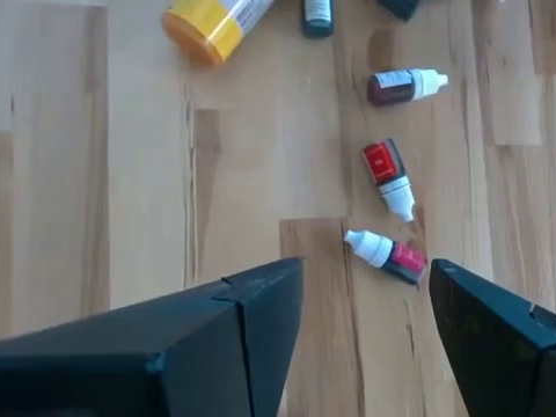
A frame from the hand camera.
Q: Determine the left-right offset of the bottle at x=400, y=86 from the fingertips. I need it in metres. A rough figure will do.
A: That's 0.03 metres right.
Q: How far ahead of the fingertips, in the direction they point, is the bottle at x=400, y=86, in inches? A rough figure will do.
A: 5 inches from the fingertips.
